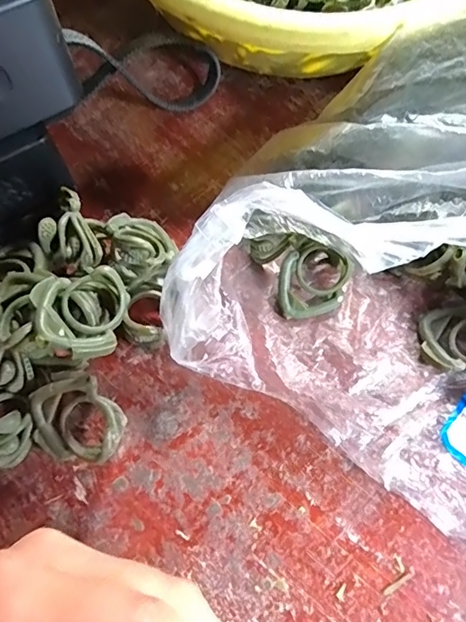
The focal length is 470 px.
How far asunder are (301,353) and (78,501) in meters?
0.108

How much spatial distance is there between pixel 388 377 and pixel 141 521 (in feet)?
0.380

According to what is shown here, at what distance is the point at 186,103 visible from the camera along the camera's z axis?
257 millimetres

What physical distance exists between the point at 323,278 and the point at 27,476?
15.2cm

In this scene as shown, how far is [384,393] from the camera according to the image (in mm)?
198

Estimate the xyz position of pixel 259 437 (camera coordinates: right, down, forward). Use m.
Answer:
(0.011, 0.052, 0.191)

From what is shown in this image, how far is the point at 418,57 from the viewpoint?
0.182m

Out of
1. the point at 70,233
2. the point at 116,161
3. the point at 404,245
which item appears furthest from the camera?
the point at 116,161

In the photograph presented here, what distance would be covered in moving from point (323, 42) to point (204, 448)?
17.3cm

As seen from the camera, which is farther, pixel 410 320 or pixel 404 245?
pixel 410 320

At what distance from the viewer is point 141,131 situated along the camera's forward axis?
0.818 ft

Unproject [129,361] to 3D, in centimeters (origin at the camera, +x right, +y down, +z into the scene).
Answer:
(-4.5, 2.2, 20.3)

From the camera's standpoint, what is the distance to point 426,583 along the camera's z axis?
17.2cm

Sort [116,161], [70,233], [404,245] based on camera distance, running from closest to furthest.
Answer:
[404,245], [70,233], [116,161]

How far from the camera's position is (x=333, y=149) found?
0.197 metres

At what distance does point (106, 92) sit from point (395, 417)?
8.85 inches

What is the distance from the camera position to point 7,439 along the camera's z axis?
0.176 metres

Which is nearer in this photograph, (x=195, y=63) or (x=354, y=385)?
(x=354, y=385)

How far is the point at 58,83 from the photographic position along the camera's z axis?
0.177 metres

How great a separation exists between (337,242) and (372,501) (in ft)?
0.343

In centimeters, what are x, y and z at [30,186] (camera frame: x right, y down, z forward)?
(-8.7, -5.4, 20.1)

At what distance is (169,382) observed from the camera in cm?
20.0

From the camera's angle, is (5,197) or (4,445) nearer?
(4,445)
